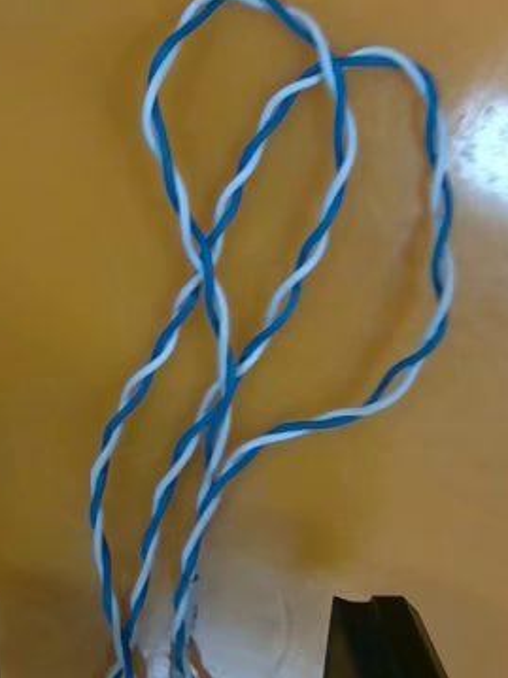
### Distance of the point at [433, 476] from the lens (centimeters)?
Relative to the camera, the point at [433, 476] sits at a depth of 11.5 cm.

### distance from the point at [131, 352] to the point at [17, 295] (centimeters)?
Going straight from the point at [131, 352] to the point at [17, 295] covers 1.7 cm.

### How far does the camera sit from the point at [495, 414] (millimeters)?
The point at [495, 414] lies at roughly 113 mm from the camera.

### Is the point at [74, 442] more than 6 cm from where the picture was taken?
Yes.

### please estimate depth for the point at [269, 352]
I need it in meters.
From the lens, the point at [269, 352] is about 0.105 m away.

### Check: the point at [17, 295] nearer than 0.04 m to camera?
No.

